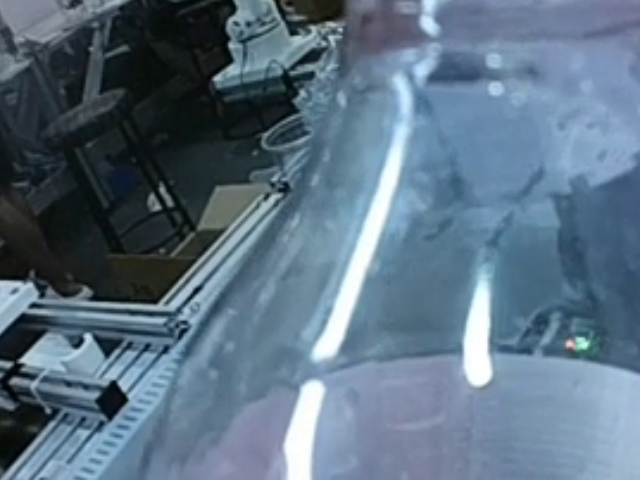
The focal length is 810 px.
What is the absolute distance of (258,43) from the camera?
4.457 ft

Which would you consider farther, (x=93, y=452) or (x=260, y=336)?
(x=93, y=452)

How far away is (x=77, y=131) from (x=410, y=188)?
2504 mm

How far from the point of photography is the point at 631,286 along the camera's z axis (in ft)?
0.189

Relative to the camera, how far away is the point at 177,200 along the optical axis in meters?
3.005

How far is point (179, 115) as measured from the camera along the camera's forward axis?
3.822 meters

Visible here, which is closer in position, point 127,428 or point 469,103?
point 469,103

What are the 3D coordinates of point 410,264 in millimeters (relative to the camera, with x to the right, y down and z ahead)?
(7, 2, 61)

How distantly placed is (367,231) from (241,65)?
4.461ft

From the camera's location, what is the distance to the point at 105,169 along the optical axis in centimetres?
361.8

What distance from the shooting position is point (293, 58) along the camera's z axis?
1.334 metres

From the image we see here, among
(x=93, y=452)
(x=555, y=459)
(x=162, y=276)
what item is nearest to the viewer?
(x=555, y=459)

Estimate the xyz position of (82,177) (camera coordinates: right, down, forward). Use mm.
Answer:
(-899, -224, 2957)

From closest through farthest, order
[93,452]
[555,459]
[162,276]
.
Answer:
1. [555,459]
2. [93,452]
3. [162,276]

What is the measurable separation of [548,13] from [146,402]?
0.718 metres

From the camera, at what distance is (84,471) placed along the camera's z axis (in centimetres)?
67.8

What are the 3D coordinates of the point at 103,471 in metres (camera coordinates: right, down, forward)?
(-0.190, 0.199, 0.665)

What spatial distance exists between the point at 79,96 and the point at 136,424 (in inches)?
114.66

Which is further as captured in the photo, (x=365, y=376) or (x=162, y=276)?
(x=162, y=276)

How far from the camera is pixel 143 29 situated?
142.17 inches

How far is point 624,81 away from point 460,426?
2.9 cm

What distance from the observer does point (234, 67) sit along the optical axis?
1.389 metres
